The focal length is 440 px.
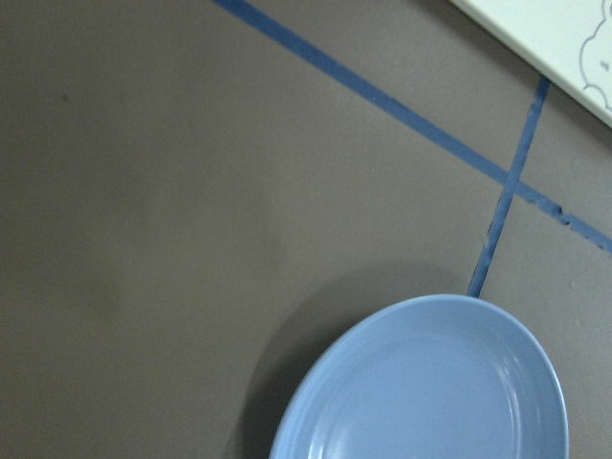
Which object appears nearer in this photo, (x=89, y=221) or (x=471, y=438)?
(x=89, y=221)

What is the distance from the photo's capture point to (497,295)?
296 millimetres

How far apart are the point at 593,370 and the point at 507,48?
240 millimetres

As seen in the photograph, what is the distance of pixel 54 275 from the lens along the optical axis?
20.4 cm

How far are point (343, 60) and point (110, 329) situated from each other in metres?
0.190

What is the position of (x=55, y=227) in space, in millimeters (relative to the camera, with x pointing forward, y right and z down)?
(204, -115, -2)

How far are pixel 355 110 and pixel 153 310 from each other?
0.510ft

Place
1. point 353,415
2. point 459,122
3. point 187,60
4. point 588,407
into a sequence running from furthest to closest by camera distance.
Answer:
point 588,407
point 459,122
point 353,415
point 187,60

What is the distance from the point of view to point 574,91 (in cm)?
31.2

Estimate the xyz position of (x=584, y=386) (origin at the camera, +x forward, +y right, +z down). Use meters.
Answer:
(0.324, 0.204, 0.113)

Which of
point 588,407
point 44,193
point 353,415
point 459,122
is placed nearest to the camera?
point 44,193

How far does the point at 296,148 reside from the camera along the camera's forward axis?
0.806ft

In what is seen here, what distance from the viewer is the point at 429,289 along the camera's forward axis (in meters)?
0.276

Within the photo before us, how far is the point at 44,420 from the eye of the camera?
20.2 cm

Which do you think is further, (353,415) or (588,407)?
(588,407)

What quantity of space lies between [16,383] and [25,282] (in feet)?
0.149

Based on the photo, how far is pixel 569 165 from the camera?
31.9 centimetres

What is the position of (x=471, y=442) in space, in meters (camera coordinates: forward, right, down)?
(0.285, 0.106, 0.135)

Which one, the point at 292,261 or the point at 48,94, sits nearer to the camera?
the point at 48,94

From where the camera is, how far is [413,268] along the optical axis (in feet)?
0.894

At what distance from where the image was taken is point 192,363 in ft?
0.741

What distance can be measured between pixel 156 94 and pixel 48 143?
5.4 centimetres
